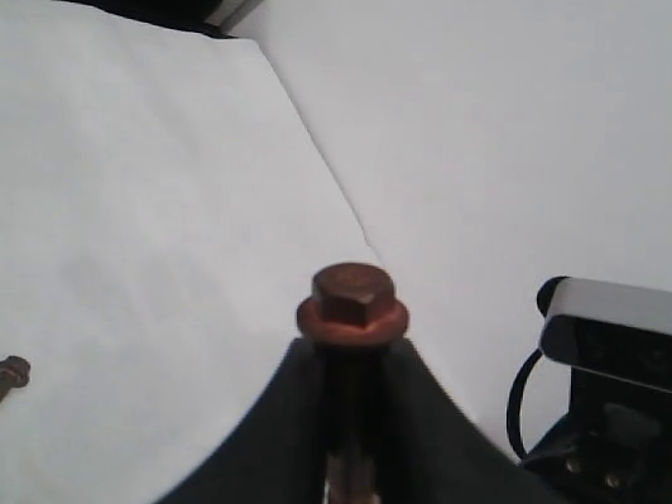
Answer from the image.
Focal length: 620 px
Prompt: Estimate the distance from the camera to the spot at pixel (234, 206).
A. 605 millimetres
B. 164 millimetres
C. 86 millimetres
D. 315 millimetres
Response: A.

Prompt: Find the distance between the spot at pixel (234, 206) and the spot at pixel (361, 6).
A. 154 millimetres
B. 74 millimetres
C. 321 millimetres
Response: C.

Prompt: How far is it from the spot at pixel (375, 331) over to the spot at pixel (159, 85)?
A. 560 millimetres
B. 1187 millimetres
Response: A.

